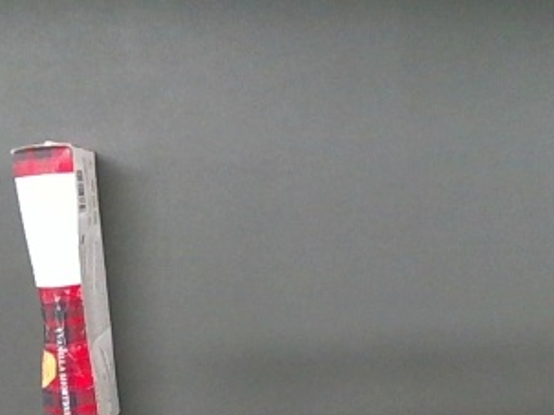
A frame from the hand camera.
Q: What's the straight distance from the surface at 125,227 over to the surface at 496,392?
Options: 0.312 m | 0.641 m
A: 0.312 m
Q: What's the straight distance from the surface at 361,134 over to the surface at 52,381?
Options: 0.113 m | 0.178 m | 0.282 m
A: 0.282 m
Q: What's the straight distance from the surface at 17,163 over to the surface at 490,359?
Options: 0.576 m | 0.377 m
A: 0.377 m
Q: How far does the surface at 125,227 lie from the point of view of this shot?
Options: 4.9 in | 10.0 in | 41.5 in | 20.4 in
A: 20.4 in
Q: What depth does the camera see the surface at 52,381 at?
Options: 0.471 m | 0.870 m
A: 0.471 m
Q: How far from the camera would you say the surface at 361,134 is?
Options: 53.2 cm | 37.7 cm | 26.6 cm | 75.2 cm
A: 53.2 cm
